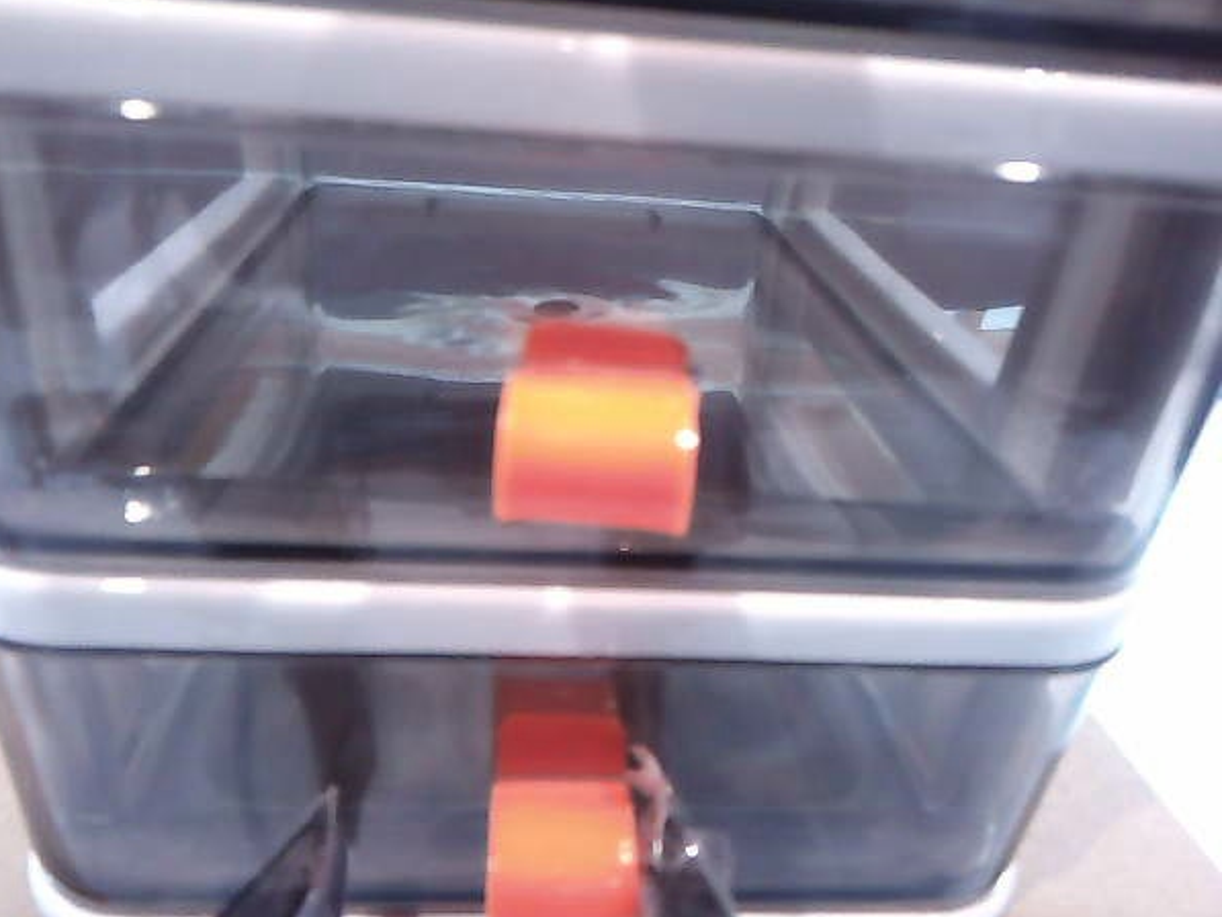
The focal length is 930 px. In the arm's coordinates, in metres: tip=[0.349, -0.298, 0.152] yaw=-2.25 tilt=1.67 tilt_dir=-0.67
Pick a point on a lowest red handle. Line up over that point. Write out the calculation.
Lowest red handle: pixel (563, 850)
Spot straight below the gripper: (493, 837)
Gap right in the picture ~ 0.007 m
Gap up in the picture ~ -0.002 m
Picture right, in the arm's axes = (cos(yaw), sin(yaw)) = (cos(-2.25), sin(-2.25)) = (-0.628, -0.778)
Picture up, in the arm's axes = (-sin(yaw), cos(yaw)) = (0.778, -0.628)
Move = gap right * picture right + gap up * picture up = 0.007 * (-0.628, -0.778) + (-0.002) * (0.778, -0.628) = (-0.006, -0.004) m
New position = tip + move = (0.349, -0.298) + (-0.006, -0.004) = (0.343, -0.302) m
Length of the move = sqrt((-0.006)**2 + (-0.004)**2) = 0.007 m
Lined up already (within 0.02 m)? 0.007 < 0.02, so yes
